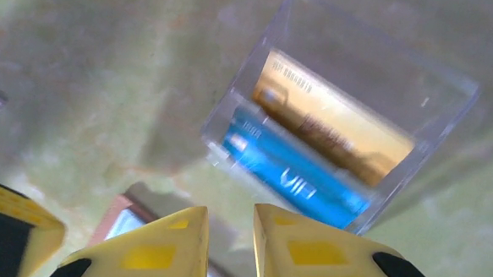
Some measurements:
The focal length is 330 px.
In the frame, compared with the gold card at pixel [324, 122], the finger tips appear lower.
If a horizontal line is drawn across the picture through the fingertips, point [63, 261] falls below it.
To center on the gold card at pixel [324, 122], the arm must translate right.
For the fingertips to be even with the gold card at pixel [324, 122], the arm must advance 3 inches.
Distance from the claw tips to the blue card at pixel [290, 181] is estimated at 4 inches.
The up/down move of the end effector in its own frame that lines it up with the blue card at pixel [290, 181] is 2 inches down.
